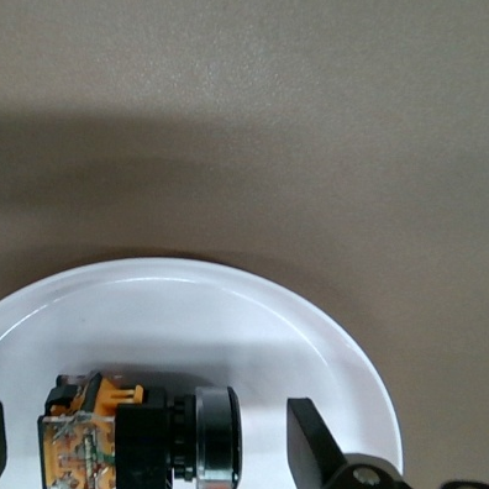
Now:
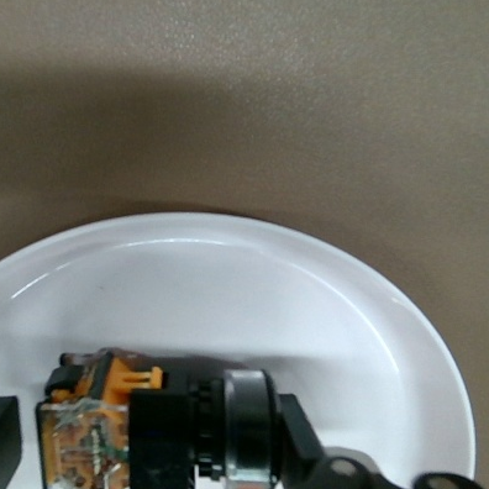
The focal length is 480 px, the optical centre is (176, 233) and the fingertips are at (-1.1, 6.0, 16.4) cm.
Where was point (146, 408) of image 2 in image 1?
[130, 420]
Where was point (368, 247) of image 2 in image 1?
[307, 280]
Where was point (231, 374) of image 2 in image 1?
[201, 391]
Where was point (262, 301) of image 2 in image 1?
[223, 328]
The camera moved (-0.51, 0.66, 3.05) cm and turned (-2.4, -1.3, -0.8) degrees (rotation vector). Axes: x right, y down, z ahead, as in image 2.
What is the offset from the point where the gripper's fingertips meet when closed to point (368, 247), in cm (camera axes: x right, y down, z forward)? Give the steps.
In image 1: (307, 280)
Lens distortion: small
With the camera's turn undone = (307, 280) rotated by (2.4, 1.3, 0.8) degrees = (318, 262)
Shift in x = 318 - 368 = -50 px
Pixels from centre = 318 - 176 = 142 px
Depth = (focal length · move right - pixels from centre · move ahead) / shift = (480 · (-0.51) - 142 · 3.05) / (-50) = (-244.8 - 433.1) / (-50) = -677.9 / (-50) = 13.6 cm
Right of the camera = (x - centre x) · depth / focal length = (368 - 176) · 13.6 / 480 = 5.4 cm
Down from the camera = (y - centre y) · depth / focal length = (247 - 233) · 13.6 / 480 = 0.4 cm
From the fingertips = (right, down, depth) - fingertips = (5.4, 0.4, 13.6) - (-1.1, 6.0, 16.4) = (6.5, -5.6, -2.8) cm
Between the fingers? no
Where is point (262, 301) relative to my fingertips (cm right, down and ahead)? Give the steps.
In image 1: (223, 328)
Lens distortion: small
With the camera's turn undone = (223, 328) rotated by (2.4, 1.3, 0.8) degrees = (232, 308)
Shift in x = 232 - 262 = -30 px
Pixels from centre = 232 - 176 = 56 px
Depth = (focal length · move right - pixels from centre · move ahead) / shift = (480 · (-0.51) - 56 · 3.05) / (-30) = (-244.8 - 170.8) / (-30) = -415.6 / (-30) = 13.9 cm
Right of the camera = (x - centre x) · depth / focal length = (262 - 176) · 13.9 / 480 = 2.5 cm
Down from the camera = (y - centre y) · depth / focal length = (301 - 233) · 13.9 / 480 = 2.0 cm
From the fingertips = (right, down, depth) - fingertips = (2.5, 2.0, 13.9) - (-1.1, 6.0, 16.4) = (3.6, -4.0, -2.5) cm
Between the fingers? no
